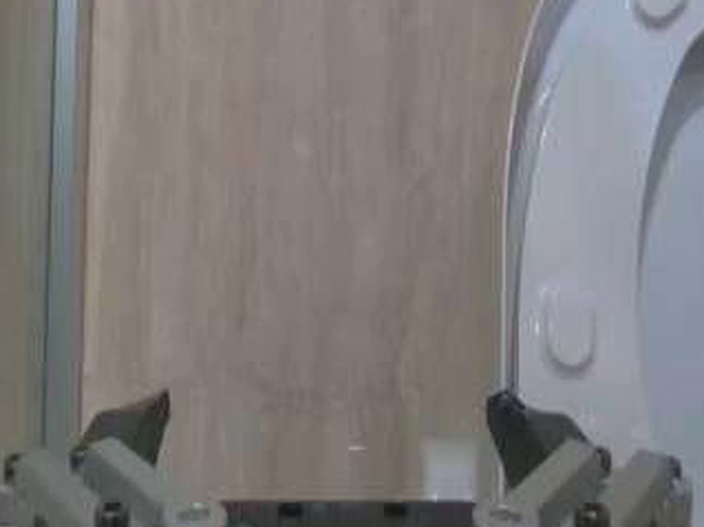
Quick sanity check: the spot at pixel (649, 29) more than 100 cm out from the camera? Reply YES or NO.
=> NO
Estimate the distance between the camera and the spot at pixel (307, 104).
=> 80.2 cm
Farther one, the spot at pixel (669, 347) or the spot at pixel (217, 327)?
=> the spot at pixel (217, 327)
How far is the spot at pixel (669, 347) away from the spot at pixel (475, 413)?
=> 30.0 cm
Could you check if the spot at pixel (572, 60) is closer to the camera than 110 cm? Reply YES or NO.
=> YES
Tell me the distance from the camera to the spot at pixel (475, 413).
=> 82.7 cm
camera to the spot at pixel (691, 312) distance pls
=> 55.9 cm
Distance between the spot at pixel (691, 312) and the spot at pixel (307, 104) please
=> 42.4 cm
